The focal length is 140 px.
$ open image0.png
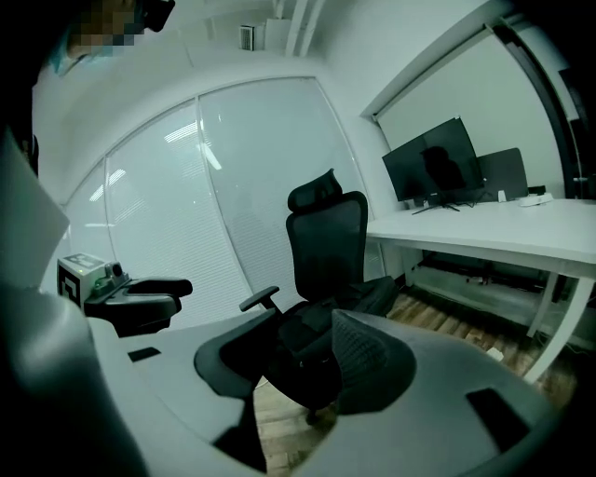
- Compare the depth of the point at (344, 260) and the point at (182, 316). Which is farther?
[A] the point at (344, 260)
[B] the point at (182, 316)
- [B]
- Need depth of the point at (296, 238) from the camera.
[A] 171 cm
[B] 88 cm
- [B]
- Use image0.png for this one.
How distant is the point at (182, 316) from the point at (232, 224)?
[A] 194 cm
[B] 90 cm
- [B]
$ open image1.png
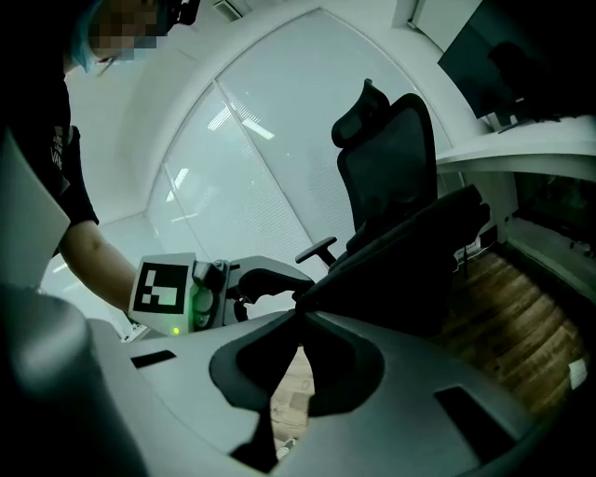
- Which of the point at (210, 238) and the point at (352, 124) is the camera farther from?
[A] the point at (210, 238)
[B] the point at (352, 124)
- [A]
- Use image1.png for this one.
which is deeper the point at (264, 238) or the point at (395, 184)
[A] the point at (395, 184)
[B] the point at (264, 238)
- [B]
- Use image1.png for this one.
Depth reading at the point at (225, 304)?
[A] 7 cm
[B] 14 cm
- [B]
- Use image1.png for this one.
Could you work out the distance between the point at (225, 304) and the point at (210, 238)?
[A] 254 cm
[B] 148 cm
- [B]
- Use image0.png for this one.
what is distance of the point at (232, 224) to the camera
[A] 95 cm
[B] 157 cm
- [A]
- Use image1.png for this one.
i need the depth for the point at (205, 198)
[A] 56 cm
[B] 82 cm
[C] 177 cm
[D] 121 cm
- [D]
